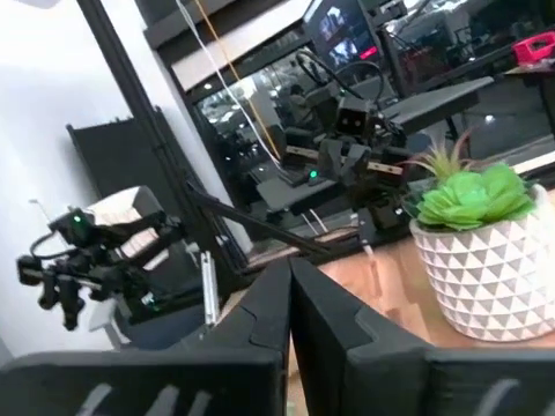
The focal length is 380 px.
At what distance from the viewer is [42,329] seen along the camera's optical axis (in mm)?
3063

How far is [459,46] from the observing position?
3421 mm

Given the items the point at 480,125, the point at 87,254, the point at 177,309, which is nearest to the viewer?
the point at 87,254

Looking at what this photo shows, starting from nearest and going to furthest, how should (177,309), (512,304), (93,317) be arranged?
(512,304)
(177,309)
(93,317)

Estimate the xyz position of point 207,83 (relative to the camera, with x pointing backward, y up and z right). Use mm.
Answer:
(-3646, 1219, -691)

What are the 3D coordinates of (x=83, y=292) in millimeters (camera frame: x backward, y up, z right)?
(-727, -171, -389)

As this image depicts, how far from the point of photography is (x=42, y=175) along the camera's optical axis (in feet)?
9.13

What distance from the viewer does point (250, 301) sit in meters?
0.08

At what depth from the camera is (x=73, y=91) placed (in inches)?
119.55

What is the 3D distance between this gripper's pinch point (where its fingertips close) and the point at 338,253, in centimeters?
64.8

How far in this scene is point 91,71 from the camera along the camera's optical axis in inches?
125.84

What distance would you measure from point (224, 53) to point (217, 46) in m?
0.09

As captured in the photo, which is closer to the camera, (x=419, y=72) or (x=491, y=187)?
(x=491, y=187)

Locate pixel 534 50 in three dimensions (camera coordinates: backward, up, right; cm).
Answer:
(-231.9, 94.6, 153.8)

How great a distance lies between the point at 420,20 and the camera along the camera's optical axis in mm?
3436

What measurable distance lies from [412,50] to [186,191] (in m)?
3.42

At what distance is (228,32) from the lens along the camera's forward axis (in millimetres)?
3533

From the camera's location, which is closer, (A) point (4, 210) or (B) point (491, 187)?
(B) point (491, 187)

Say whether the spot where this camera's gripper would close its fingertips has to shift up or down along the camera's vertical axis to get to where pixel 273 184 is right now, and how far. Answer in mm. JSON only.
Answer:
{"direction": "up", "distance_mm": 113}

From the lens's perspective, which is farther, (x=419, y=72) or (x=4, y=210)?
(x=419, y=72)

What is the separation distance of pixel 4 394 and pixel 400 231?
714 millimetres

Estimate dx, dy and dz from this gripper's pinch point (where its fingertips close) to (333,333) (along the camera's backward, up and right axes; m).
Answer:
(0.045, -0.003, 0.005)

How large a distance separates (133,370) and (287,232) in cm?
73.0

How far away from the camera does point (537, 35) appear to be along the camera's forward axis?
7.754 ft

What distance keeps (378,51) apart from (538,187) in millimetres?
919

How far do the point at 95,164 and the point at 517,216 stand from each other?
3085 mm

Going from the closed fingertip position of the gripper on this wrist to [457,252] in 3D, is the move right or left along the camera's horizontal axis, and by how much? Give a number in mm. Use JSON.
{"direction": "right", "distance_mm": 168}
